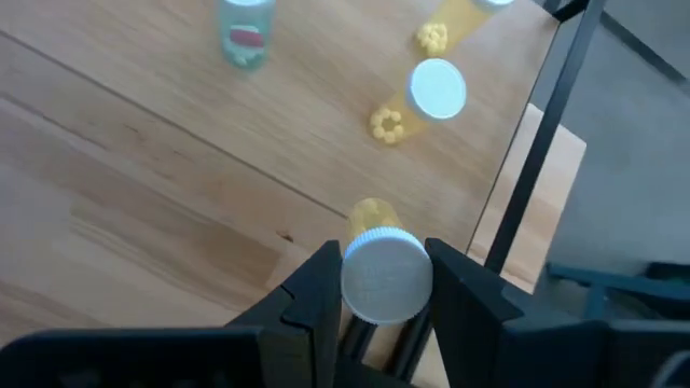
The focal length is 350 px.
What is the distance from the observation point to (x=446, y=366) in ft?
0.275

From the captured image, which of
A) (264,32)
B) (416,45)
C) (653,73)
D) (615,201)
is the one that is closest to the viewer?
(264,32)

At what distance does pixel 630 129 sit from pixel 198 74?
193.6 centimetres

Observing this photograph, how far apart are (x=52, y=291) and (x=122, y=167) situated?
111 millimetres

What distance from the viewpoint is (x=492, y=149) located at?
22.7cm

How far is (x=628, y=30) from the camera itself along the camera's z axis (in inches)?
64.33

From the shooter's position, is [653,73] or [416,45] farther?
[653,73]

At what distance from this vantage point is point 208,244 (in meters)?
0.312

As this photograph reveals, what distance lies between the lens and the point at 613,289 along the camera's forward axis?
1.215 meters

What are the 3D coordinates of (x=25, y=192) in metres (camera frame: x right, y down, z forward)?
(-0.261, -0.002, 0.276)

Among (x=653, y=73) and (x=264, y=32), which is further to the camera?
(x=653, y=73)

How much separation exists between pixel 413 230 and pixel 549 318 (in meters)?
0.147

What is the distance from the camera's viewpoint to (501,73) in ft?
0.764

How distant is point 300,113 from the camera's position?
0.193 metres

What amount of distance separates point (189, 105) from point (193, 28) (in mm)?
41

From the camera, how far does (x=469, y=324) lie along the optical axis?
0.070 metres

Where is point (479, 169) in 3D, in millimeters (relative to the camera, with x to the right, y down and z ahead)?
(81, -16, 223)

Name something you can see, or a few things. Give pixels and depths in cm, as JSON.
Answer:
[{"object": "yellow bottle", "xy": [385, 274], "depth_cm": 9.4}]
